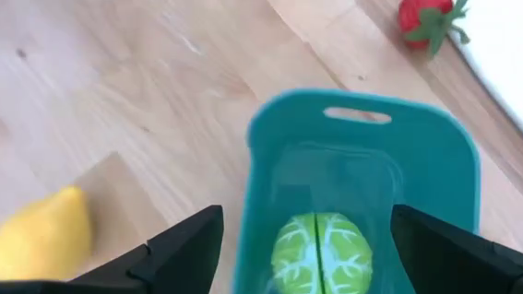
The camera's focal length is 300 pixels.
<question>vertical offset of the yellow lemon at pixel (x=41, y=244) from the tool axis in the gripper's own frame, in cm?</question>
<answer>2.9cm down</answer>
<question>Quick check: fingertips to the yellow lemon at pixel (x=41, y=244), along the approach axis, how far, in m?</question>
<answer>Approx. 0.027m</answer>
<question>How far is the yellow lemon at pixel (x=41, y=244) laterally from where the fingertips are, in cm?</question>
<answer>12.9cm to the left</answer>
